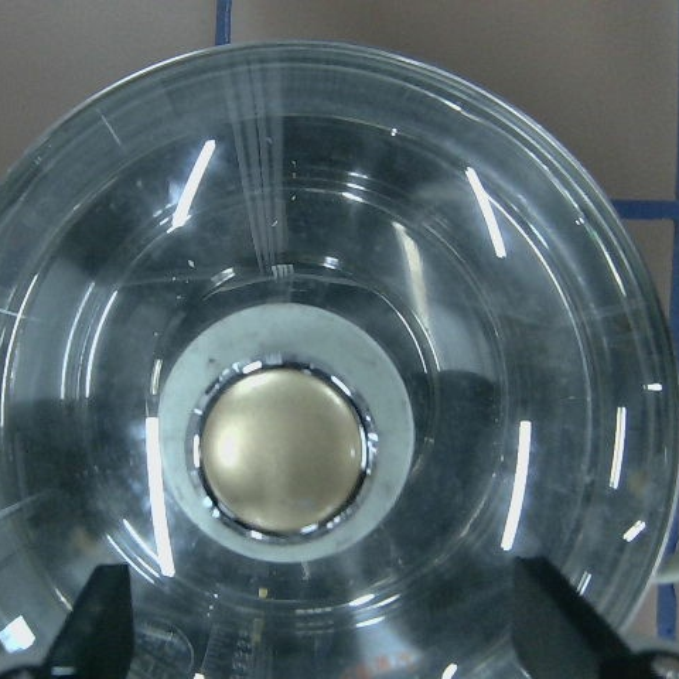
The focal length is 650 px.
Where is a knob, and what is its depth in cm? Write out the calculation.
Pixel: (283, 450)
Edge pixels: (213, 401), (349, 500)
Size in pixels = sqrt((349 - 213)^2 + (500 - 401)^2) = 168 px
Physical size: about 3.7 cm
Depth = focal length * physical size / size in pixels = 650 * 3.7 / 168 = 14.3 cm
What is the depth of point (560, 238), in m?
0.211
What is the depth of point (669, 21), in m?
0.335
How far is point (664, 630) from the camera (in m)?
0.333
